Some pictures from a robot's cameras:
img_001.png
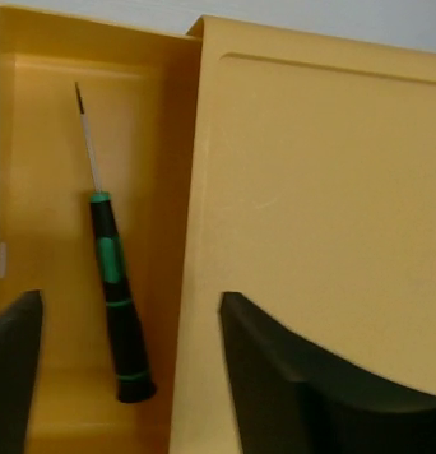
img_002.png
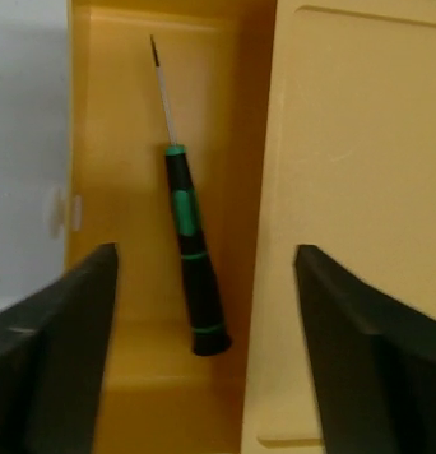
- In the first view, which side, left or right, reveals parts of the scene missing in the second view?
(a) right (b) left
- (a) right
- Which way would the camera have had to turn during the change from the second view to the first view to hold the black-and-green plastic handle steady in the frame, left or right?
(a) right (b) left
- (b) left
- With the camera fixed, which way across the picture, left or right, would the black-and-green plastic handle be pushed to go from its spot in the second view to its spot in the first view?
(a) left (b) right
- (a) left
